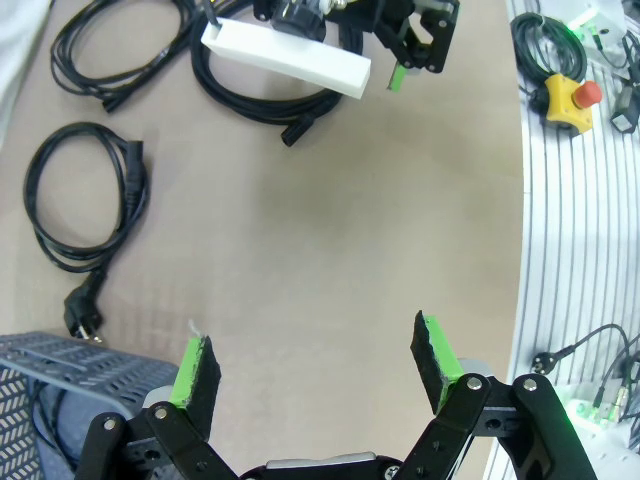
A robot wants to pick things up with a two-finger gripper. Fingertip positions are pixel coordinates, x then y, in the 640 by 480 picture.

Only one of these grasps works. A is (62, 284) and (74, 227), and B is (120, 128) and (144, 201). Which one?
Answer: A

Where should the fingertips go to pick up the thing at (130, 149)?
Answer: [[60, 277], [67, 230]]

